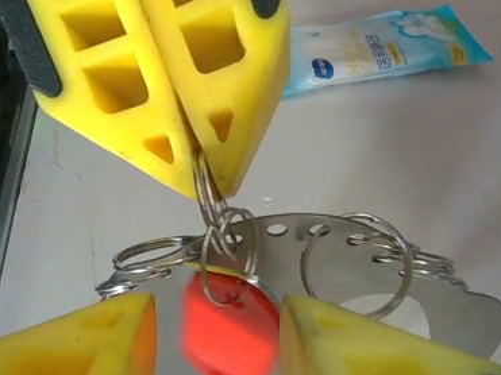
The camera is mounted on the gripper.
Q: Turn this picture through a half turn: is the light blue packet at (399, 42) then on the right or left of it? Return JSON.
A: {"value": "left"}
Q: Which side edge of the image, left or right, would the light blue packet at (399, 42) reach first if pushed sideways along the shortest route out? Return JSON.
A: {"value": "right"}
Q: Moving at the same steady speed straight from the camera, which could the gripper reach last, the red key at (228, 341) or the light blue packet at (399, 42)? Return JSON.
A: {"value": "the light blue packet"}
